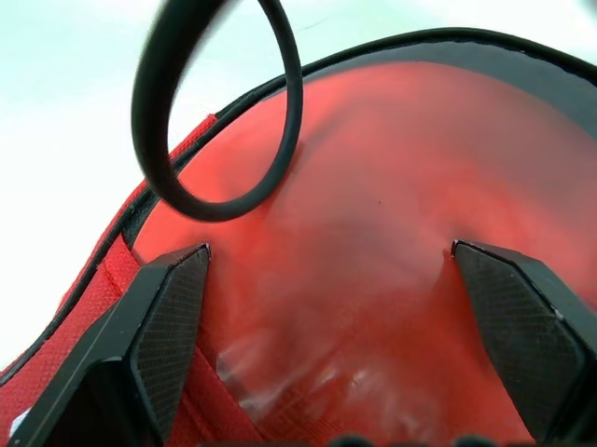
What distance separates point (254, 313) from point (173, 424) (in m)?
0.031

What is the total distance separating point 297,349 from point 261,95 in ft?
0.296

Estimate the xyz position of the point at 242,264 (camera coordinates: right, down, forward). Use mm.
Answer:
(-14, 11, 104)

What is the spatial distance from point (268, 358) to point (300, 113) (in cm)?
7.2

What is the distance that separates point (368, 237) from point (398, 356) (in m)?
0.032

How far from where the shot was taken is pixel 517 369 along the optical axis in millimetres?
74

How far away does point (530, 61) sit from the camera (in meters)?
0.126

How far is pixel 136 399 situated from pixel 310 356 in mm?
44

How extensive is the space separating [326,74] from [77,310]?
0.349 ft

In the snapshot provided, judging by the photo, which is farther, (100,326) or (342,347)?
(342,347)

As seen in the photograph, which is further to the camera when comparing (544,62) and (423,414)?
(544,62)

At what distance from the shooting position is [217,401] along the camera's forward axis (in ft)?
0.287

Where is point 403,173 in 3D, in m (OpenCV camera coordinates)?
(0.034, -0.015, 0.113)

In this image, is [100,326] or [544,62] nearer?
[100,326]

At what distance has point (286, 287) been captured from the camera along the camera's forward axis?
0.101 meters

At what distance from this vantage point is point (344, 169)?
11.3 cm

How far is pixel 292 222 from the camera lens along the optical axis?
10.7 cm

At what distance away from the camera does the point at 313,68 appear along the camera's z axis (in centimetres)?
13.7

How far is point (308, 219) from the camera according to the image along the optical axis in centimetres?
10.7

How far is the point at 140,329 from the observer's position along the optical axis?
0.063 metres

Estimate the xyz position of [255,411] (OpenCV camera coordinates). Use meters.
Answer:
(-0.009, 0.045, 0.088)
